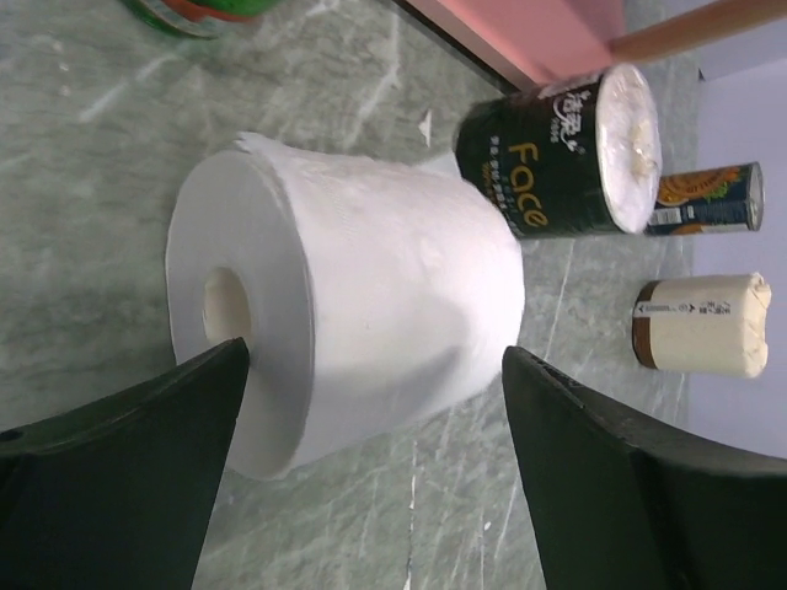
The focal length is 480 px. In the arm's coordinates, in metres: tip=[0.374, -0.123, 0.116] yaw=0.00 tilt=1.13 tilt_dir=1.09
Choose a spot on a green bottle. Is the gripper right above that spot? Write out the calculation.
Green bottle: pixel (203, 19)
Spot straight below the gripper: (372, 355)
Error right in the image ≈ -0.031 m
Error up in the image ≈ 0.125 m
Image right, in the arm's axes = (cos(yaw), sin(yaw)) = (cos(0.00), sin(0.00)) = (1.000, 0.000)
Image up, in the arm's axes = (-sin(yaw), cos(yaw)) = (0.000, 1.000)
Move = error right × image right + error up × image up = -0.031 × (1.000, 0.000) + 0.125 × (0.000, 1.000) = (-0.031, 0.125) m
New position = tip + move = (0.374, -0.123) + (-0.031, 0.125) = (0.343, 0.002) m
Length of the move = √((-0.031)² + 0.125²) = 0.129 m
Lined up (within 0.02 m)? 0.129 ≥ 0.02, so no
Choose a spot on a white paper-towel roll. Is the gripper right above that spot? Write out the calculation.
White paper-towel roll: pixel (367, 275)
Spot straight below the gripper: (372, 355)
Error right in the image ≈ -0.012 m
Error up in the image ≈ 0.023 m
Image right, in the arm's axes = (cos(yaw), sin(yaw)) = (cos(0.00), sin(0.00)) = (1.000, 0.000)
Image up, in the arm's axes = (-sin(yaw), cos(yaw)) = (0.000, 1.000)
Move = error right × image right + error up × image up = -0.012 × (1.000, 0.000) + 0.023 × (0.000, 1.000) = (-0.012, 0.023) m
New position = tip + move = (0.374, -0.123) + (-0.012, 0.023) = (0.362, -0.100) m
Length of the move = √((-0.012)² + 0.023²) = 0.026 m
Lined up (within 0.02 m)? 0.026 ≥ 0.02, so no
